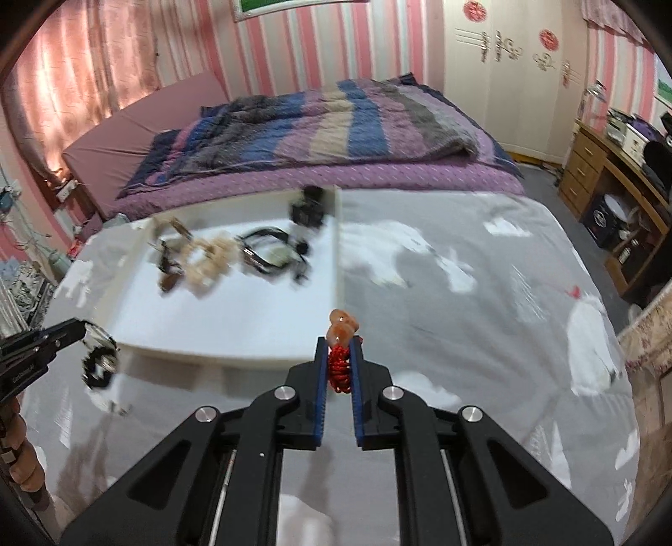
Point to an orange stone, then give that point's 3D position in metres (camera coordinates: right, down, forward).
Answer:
[342,328], at (0.003, 0.025, 0.123)

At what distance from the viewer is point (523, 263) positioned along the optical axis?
268 mm

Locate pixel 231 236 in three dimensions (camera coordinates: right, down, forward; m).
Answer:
(-0.151, -0.057, 0.346)

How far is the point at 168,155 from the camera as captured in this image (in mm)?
1251

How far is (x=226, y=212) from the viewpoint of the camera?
0.356m

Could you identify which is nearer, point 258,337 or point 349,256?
point 258,337

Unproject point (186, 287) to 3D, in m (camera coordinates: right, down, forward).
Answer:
(-0.194, 0.014, 0.294)

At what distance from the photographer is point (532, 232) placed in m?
0.301

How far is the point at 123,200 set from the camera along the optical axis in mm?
1073

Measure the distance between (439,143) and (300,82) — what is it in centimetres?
211.3

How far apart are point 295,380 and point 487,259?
11.06 inches

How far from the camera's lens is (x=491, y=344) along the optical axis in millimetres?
214

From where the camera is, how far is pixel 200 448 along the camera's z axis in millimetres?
46

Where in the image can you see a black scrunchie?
[100,363]

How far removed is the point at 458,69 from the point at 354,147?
155.3 centimetres

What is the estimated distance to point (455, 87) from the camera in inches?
61.37

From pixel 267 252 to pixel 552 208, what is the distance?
2.187m

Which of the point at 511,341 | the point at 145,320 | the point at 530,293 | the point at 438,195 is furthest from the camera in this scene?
the point at 438,195

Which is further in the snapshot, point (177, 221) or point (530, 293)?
point (177, 221)
